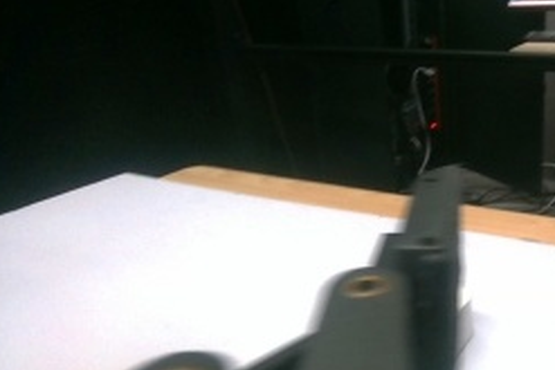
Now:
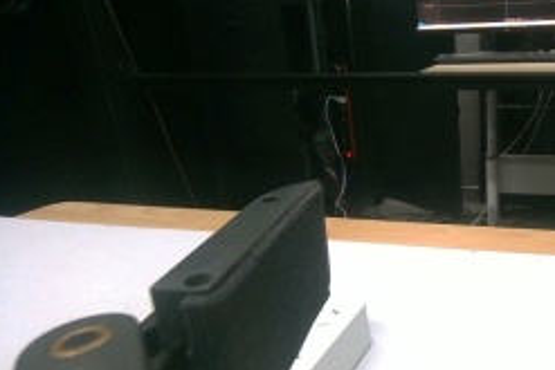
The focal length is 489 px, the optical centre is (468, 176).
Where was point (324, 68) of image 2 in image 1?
[415, 41]
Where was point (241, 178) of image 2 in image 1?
[334, 144]
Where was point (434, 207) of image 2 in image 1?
[513, 182]
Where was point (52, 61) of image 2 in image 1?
[180, 31]
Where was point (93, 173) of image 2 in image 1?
[209, 134]
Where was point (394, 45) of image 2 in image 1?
[483, 20]
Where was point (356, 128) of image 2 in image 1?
[441, 100]
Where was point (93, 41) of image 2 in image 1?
[213, 13]
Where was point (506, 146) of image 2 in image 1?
out of view
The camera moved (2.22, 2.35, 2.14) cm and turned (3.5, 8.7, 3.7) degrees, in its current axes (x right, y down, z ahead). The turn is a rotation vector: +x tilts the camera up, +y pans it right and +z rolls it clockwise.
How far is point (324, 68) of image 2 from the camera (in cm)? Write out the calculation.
Match in image 1: (415, 41)
Lens distortion: small
With the camera's turn undone = (415, 41) rotated by (-3.5, -8.7, -3.7) degrees = (332, 75)
Shift in x = 332 − 324 = 8 px, too small to triangulate
Depth ≈ 208.2 cm
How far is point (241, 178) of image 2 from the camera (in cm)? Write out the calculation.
Match in image 1: (334, 144)
Lens distortion: small
With the camera's turn undone = (334, 144) rotated by (-3.5, -8.7, -3.7) degrees = (249, 185)
Shift in x = 249 − 241 = 8 px, too small to triangulate
Depth ≈ 172.3 cm
